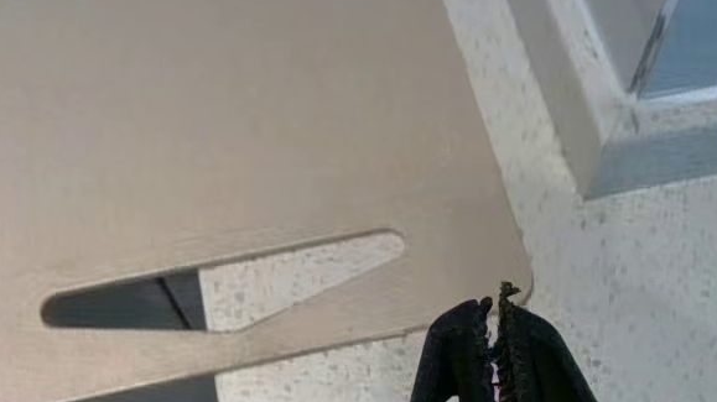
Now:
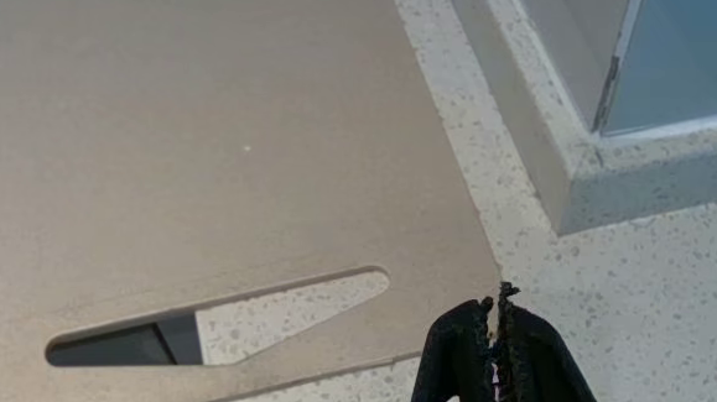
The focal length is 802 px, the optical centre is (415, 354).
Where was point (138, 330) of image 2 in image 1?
[140, 283]
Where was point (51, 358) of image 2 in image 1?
[47, 317]
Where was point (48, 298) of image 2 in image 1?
[43, 252]
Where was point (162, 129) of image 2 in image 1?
[163, 65]
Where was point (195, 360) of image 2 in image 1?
[198, 323]
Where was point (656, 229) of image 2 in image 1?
[689, 196]
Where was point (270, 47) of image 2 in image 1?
out of view
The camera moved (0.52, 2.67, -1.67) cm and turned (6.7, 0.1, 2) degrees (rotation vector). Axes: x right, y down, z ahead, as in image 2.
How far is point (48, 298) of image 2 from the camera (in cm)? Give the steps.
In image 1: (43, 252)
Lens distortion: small
With the camera's turn undone = (43, 252) rotated by (-6.7, -0.1, -2) degrees = (42, 359)
Parallax in y = 359 − 298 = 61 px
Pixels from centre = 359 − 354 = 5 px
Depth = (focal length × move down − pixels from centre × move ahead) ÷ parallax = (802 × 2.67 − 5 × (-1.67)) ÷ 61 = (2141.34 − (-8.35)) ÷ 61 = 2149.69 ÷ 61 = 35.2 cm
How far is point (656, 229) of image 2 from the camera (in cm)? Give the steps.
In image 1: (689, 196)
Lens distortion: small
With the camera's turn undone = (689, 196) rotated by (-6.7, -0.1, -2) degrees = (679, 282)
Parallax in y = 282 − 229 = 53 px
Pixels from centre = 282 − 354 = -72 px
Depth = (focal length × move down − pixels from centre × move ahead) ÷ parallax = (802 × 2.67 − (-72) × (-1.67)) ÷ 53 = (2141.34 − 120.24) ÷ 53 = 2021.1 ÷ 53 = 38.1 cm
